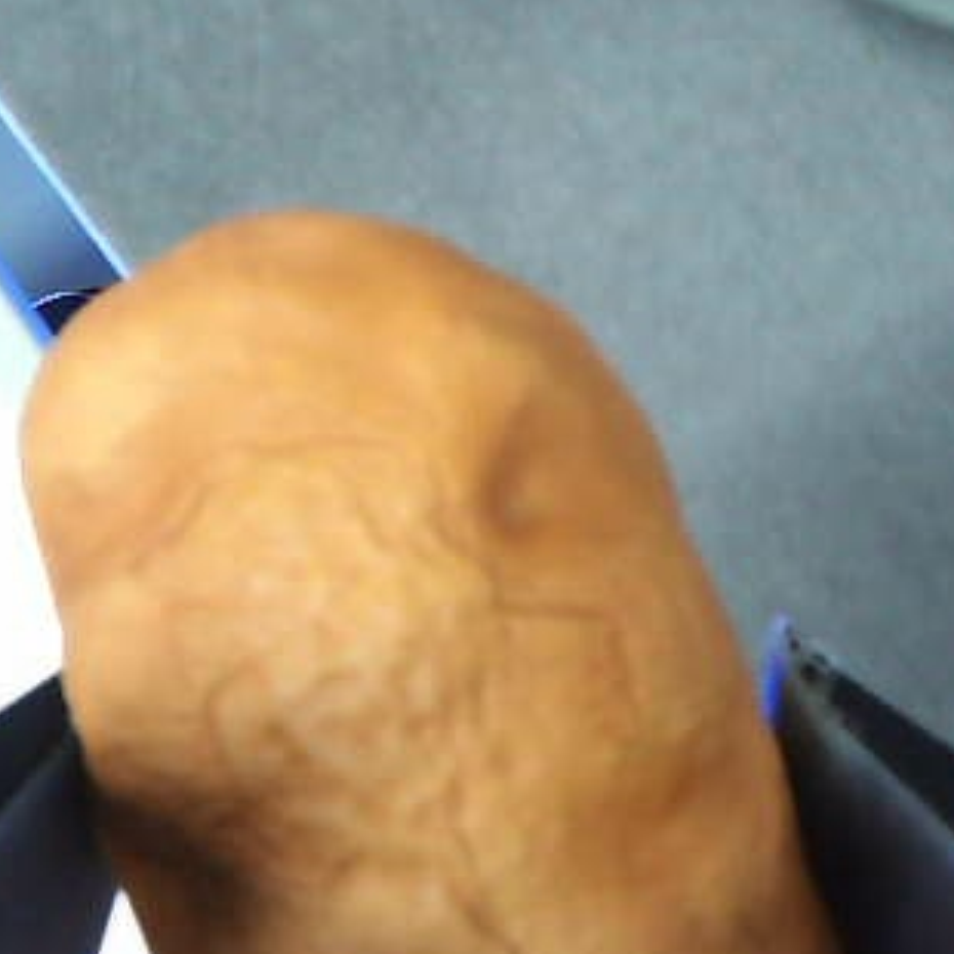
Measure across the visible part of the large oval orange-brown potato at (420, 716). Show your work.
Real span ≈ 4.8 cm
Edge pixels: (98, 812), (729, 625)
Span in the image = √((729 − 98)² + (812 − 625)²) = 658 px
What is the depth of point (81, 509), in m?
0.097
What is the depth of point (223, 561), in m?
0.091
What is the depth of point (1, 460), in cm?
32.8
